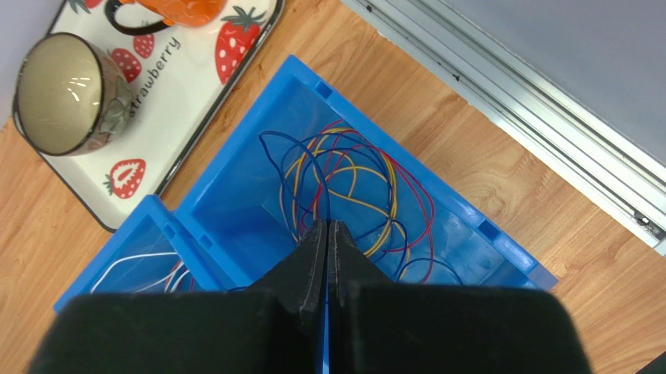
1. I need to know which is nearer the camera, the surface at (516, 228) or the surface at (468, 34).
surface at (516, 228)
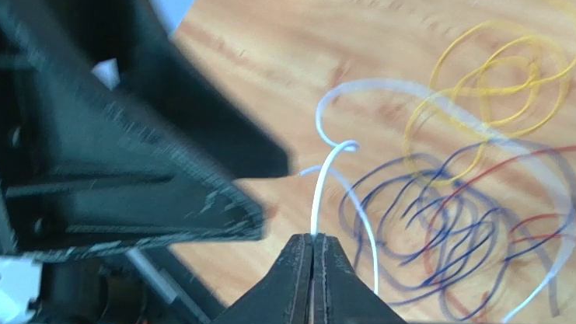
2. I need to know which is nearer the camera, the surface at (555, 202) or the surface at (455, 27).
surface at (555, 202)
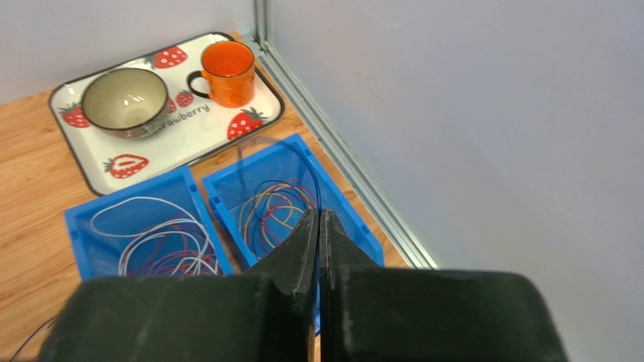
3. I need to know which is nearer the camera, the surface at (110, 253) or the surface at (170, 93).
surface at (110, 253)
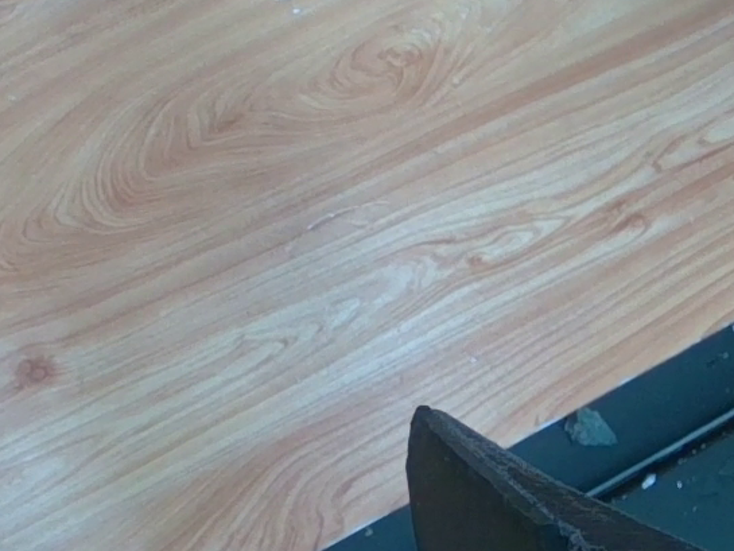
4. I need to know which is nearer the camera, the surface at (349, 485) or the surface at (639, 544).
surface at (639, 544)
